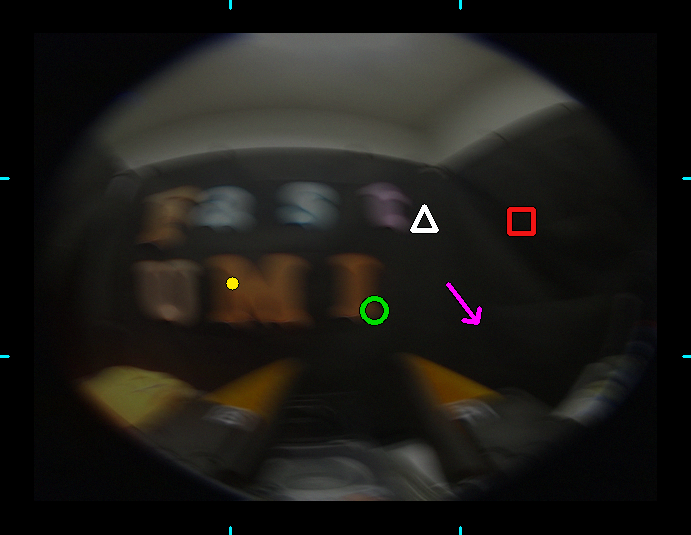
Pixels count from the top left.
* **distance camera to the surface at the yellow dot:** 78 cm
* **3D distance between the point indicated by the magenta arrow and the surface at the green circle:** 56 cm
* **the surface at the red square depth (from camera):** 70 cm
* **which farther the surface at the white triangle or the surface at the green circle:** the surface at the white triangle
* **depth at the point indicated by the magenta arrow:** 88 cm
